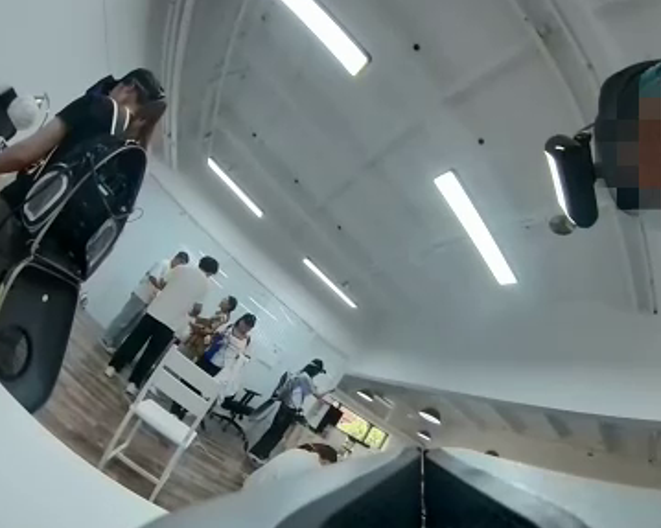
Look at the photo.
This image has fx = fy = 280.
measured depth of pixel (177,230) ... 489 cm
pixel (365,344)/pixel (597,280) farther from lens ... pixel (365,344)
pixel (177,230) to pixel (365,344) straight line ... 403 cm
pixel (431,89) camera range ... 227 cm
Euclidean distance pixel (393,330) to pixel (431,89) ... 406 cm
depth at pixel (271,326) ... 514 cm
